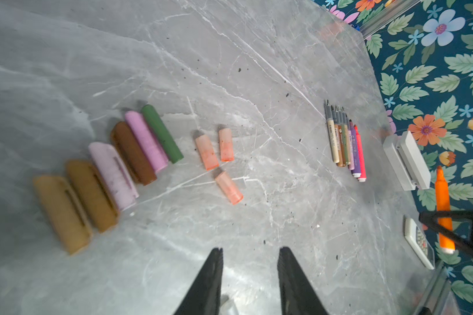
Input: How far apart are the fingertips and the pinkish cap located at (158,160)?
Output: 132 mm.
